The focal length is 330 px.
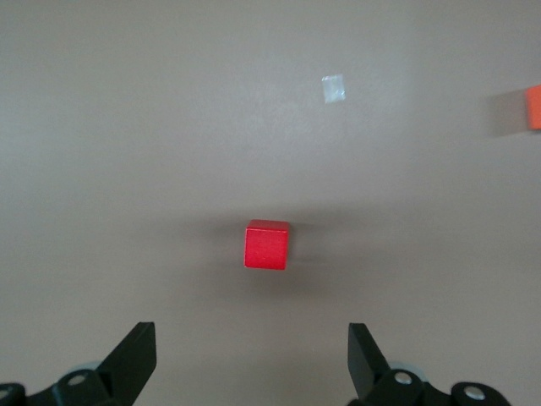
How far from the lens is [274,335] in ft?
1.45

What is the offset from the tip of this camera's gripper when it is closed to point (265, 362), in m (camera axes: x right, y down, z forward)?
(-0.001, 0.152, 0.285)

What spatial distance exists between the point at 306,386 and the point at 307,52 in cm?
43.6

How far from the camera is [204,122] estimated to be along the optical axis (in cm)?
40.5

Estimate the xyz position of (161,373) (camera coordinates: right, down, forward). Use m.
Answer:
(-0.157, 0.235, 0.458)

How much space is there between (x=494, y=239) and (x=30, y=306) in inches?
24.70

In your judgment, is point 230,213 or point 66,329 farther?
point 66,329

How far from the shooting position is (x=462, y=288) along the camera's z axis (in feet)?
1.38

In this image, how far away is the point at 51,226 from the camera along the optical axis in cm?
43.4

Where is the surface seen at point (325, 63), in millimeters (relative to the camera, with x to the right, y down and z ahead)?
(62, -170, 389)

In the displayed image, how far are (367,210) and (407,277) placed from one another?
10.5cm

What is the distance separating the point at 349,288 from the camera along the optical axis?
1.405 feet

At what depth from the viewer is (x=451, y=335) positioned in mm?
431

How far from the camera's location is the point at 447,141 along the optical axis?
0.40 meters

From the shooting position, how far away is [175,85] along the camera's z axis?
400 mm

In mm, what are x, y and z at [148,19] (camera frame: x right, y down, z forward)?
(-150, -225, 390)

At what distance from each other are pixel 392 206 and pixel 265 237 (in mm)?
166

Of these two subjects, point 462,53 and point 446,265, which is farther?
point 446,265

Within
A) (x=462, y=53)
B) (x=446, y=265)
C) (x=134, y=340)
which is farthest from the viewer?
(x=446, y=265)

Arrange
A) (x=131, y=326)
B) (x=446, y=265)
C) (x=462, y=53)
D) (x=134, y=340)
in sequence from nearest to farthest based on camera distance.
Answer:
(x=134, y=340) → (x=462, y=53) → (x=446, y=265) → (x=131, y=326)

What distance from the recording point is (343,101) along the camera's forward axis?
1.294ft

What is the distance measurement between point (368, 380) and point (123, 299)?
1.349 ft

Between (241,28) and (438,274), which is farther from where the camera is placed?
(438,274)

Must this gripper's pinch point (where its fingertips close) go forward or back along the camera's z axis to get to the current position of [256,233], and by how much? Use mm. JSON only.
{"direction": "forward", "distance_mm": 209}

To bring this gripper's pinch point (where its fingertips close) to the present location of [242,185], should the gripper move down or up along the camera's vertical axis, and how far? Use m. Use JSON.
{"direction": "up", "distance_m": 0.089}

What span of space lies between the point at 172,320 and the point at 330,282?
220 mm

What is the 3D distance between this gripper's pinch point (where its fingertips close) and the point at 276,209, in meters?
0.26
